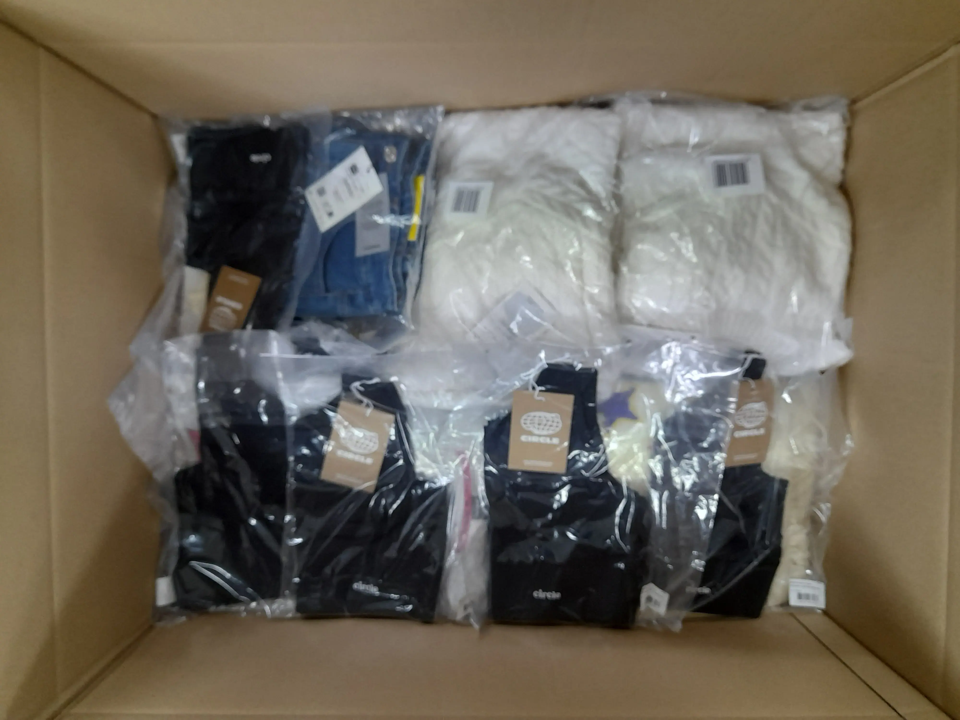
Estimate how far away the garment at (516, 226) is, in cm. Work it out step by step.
Opposite edges: (549, 106), (551, 341)
Real size ≈ 26.3 cm
Size in the image = sqrt((551 - 549)^2 + (341 - 106)^2) = 235 px
Focal length ≈ 690 px
Depth = focal length * real size / size in the image = 690 * 26.3 / 235 = 77.2 cm
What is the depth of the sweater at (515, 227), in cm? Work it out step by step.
Opposite edges: (548, 106), (548, 340)
Real size ≈ 26.2 cm
Size in the image = 340 - 106 = 234 px
Depth = focal length * real size / size in the image = 690 * 26.2 / 234 = 77.3 cm
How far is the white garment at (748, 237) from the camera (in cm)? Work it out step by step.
Opposite edges: (774, 111), (774, 374)
Real size ≈ 29.9 cm
Size in the image = 374 - 111 = 263 px
Depth = focal length * real size / size in the image = 690 * 29.9 / 263 = 78.4 cm
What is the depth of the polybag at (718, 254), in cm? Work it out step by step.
Opposite edges: (775, 109), (776, 376)
Real size ≈ 30.2 cm
Size in the image = sqrt((776 - 775)^2 + (376 - 109)^2) = 267 px
Depth = focal length * real size / size in the image = 690 * 30.2 / 267 = 78.0 cm
